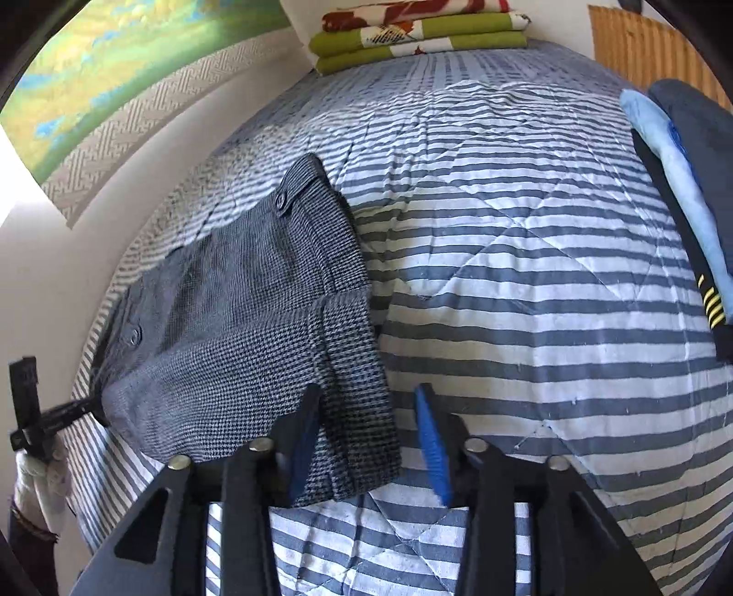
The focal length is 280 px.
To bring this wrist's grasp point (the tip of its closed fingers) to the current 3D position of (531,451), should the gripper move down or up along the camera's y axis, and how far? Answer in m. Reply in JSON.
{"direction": "down", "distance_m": 0.035}

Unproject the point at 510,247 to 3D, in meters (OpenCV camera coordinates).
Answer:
(0.103, -0.051, 0.184)

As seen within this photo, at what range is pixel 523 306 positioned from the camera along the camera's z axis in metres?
0.16

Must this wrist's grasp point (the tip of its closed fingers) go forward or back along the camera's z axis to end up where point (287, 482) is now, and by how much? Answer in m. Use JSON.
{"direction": "back", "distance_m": 0.062}

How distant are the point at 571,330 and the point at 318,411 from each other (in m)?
0.15

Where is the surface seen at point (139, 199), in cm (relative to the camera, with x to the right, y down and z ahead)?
(-66.0, -34.2, 56.6)

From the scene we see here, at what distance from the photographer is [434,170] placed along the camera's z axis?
25.4 centimetres

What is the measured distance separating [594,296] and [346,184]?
26.7 cm

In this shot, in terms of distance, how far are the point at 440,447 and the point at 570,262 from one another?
0.548ft

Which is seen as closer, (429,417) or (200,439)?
(429,417)

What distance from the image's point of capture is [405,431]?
15.2 cm

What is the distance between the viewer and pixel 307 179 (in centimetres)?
19.8

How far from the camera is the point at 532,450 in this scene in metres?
0.12

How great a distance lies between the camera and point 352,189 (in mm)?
282

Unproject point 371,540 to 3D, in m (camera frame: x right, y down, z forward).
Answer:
(0.002, 0.127, 0.126)

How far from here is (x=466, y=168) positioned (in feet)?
0.78

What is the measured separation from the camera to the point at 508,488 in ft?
0.19

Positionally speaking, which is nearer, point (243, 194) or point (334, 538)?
point (334, 538)

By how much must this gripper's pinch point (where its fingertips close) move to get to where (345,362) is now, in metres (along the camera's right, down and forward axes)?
(-0.012, -0.015, 0.004)

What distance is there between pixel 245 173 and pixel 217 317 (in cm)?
39.4

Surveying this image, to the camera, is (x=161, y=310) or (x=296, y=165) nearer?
(x=296, y=165)

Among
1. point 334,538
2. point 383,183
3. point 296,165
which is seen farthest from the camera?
point 383,183

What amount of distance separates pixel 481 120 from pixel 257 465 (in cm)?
43.6

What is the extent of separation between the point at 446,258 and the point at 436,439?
144mm

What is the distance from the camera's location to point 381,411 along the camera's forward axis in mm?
125

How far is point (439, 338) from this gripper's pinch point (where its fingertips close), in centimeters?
6.5

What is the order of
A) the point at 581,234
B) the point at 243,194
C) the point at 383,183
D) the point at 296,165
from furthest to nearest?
the point at 243,194 → the point at 383,183 → the point at 296,165 → the point at 581,234
